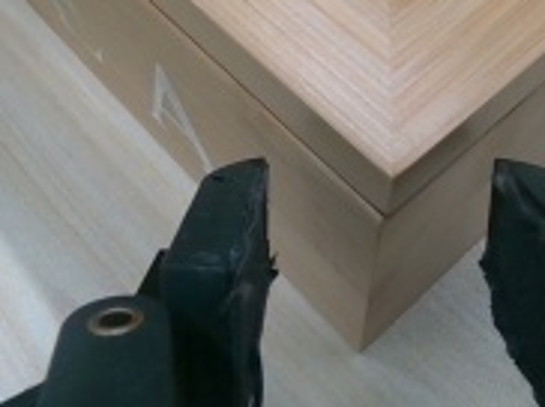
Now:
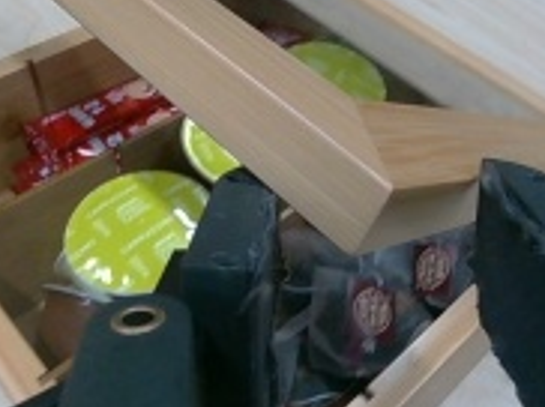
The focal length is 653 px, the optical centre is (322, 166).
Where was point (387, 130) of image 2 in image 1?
moved
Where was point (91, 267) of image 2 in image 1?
out of view
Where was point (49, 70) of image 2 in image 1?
out of view
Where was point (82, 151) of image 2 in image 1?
out of view
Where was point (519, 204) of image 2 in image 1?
on the gripper
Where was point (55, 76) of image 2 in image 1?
out of view
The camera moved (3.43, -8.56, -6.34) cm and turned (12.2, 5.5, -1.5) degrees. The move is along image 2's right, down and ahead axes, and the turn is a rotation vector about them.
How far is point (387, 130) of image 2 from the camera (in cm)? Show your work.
In image 1: it moved, so can't triangulate
Depth by eye: about 9.8 cm
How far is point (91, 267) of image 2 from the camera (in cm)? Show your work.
In image 1: out of view, so can't triangulate
Depth by eye: about 21.7 cm
